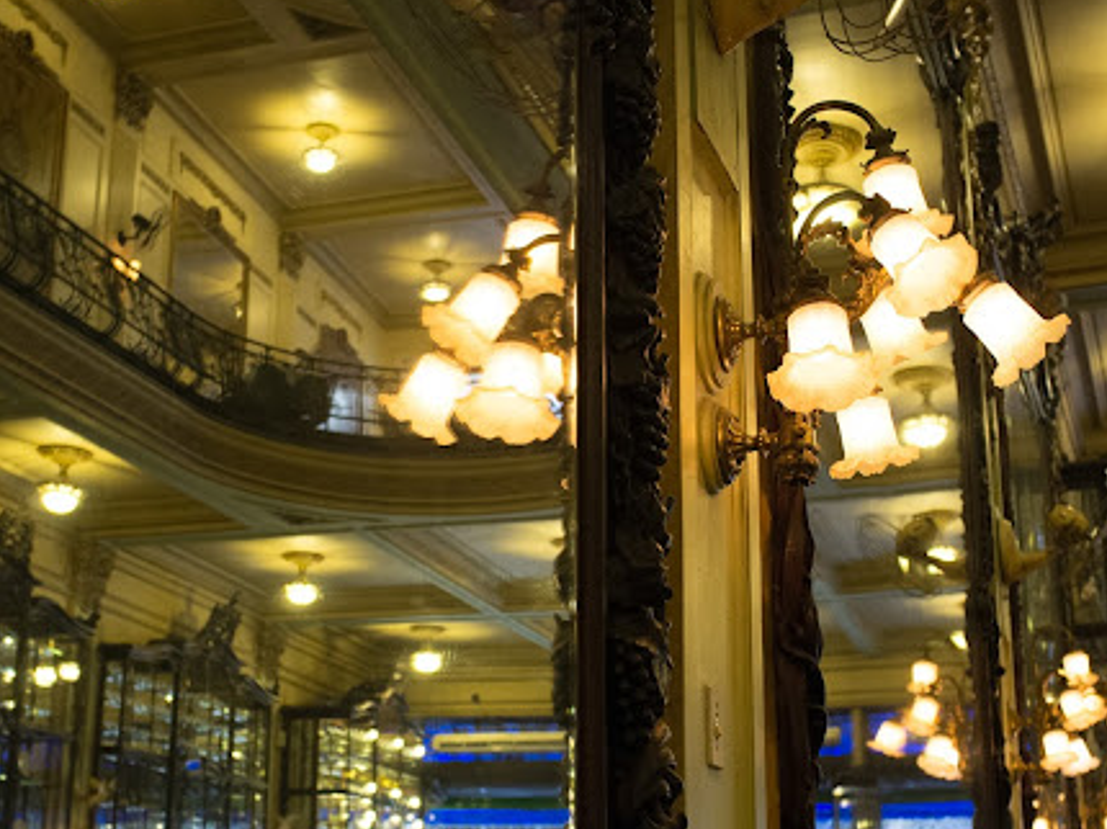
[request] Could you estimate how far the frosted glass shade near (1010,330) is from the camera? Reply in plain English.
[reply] It's roughly 9.6 feet from the lens.
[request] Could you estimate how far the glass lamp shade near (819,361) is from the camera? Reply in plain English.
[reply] It's roughly 9.0 feet from the lens.
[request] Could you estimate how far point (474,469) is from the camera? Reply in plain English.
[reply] It's roughly 6.6 feet from the lens.
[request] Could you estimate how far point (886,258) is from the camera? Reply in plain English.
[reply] It's roughly 9.3 feet from the lens.
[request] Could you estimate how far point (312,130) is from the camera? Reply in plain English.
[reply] It's roughly 6.2 feet from the lens.
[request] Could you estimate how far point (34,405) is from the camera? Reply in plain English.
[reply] It's roughly 6.2 feet from the lens.
